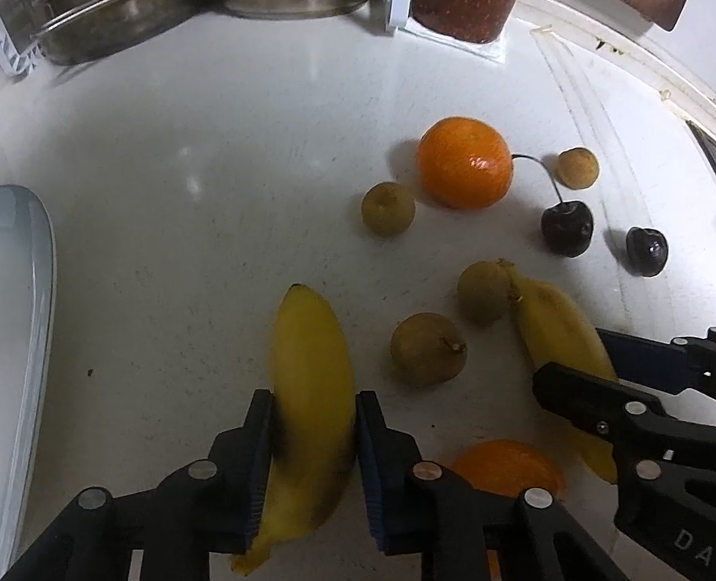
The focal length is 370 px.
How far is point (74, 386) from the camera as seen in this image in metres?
0.12

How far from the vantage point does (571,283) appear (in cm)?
16.6

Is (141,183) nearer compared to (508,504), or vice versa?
(508,504)

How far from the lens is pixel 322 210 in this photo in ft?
0.55

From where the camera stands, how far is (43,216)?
0.12 m

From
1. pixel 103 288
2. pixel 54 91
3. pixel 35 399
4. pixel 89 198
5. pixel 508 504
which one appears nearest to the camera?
pixel 508 504

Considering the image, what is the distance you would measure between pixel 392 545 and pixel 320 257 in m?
0.12

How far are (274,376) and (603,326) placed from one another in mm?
158

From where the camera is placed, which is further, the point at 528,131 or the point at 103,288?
the point at 528,131

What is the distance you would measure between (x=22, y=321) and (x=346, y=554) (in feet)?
0.57

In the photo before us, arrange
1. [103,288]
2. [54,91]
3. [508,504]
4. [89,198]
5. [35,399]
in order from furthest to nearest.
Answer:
[54,91], [89,198], [103,288], [35,399], [508,504]

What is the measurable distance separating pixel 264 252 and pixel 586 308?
0.516 feet

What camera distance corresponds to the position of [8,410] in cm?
10.3

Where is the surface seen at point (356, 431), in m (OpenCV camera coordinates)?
(0.000, 0.043, 0.107)

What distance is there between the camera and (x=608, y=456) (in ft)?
0.36

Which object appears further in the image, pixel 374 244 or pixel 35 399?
pixel 374 244

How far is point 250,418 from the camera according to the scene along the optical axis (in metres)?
0.10

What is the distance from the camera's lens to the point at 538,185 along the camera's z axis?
19.3 centimetres

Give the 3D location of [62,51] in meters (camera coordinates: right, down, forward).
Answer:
(-0.266, -0.235, 0.210)

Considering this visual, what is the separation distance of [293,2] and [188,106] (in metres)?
0.15

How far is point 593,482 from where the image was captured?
0.12 meters

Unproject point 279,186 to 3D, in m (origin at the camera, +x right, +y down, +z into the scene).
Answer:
(-0.037, -0.051, 0.172)

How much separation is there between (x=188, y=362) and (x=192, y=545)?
0.09 m
